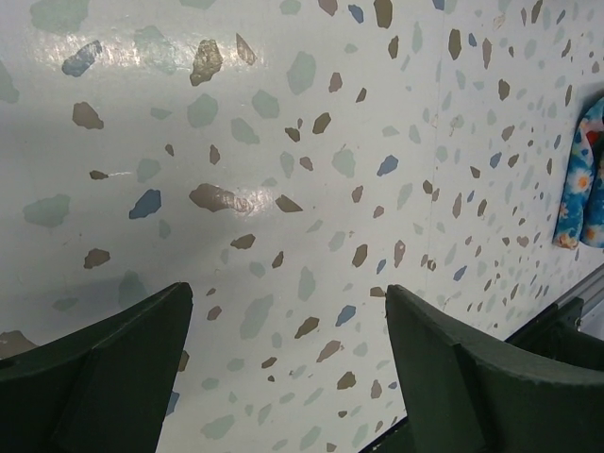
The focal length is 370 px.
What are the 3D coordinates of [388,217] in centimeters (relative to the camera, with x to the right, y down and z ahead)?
(5.4, -0.8, 25.0)

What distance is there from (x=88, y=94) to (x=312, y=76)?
10.3 cm

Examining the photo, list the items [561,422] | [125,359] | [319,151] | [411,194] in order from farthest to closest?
[411,194] → [319,151] → [125,359] → [561,422]

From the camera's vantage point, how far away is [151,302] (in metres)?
0.116

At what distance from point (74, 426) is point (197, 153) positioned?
117 millimetres

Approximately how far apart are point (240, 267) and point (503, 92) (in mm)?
256

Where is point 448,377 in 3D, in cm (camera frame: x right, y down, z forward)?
(3.2, 3.4, 8.3)

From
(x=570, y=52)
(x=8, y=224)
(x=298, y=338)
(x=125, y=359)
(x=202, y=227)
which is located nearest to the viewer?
(x=125, y=359)

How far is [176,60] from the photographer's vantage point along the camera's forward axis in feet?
0.487

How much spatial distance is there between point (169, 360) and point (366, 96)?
0.171 metres

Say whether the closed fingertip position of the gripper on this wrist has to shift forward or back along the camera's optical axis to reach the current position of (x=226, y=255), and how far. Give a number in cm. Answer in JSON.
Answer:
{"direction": "forward", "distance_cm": 3.6}

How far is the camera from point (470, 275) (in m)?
0.339

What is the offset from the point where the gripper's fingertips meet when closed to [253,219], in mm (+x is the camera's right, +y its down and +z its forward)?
(-20, -30, 40)

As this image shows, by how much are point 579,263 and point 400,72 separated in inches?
18.67

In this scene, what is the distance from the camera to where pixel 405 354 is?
0.118m

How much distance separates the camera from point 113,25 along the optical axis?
0.133 meters

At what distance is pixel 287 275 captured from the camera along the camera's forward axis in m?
0.211

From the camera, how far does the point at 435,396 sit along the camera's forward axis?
9.2 cm

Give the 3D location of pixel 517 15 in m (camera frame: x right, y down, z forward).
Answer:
(0.162, -0.165, 0.280)

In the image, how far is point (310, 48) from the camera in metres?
0.183

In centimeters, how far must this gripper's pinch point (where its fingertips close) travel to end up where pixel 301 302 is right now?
7.7

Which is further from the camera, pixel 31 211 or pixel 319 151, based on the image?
pixel 319 151

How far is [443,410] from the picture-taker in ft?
0.285

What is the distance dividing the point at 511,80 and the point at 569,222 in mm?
214

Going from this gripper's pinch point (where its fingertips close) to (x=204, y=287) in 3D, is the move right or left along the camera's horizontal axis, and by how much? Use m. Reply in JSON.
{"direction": "left", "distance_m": 0.043}

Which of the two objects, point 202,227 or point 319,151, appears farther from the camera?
point 319,151

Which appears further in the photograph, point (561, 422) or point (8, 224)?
point (8, 224)
